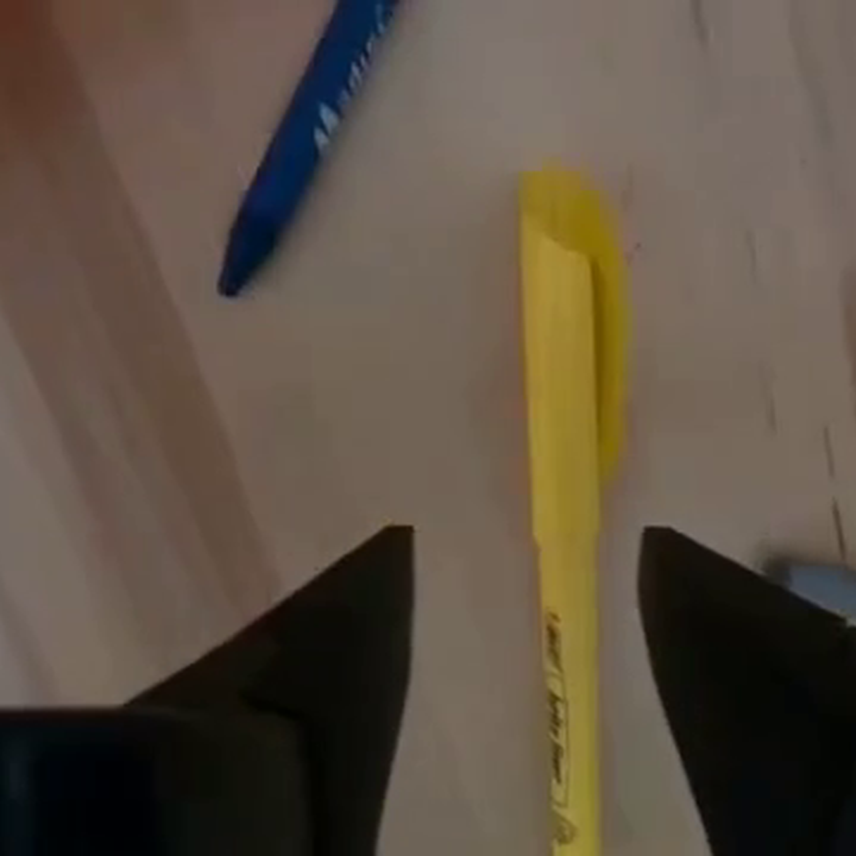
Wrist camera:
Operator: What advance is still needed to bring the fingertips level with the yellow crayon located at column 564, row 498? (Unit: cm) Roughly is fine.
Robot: Still 2 centimetres.
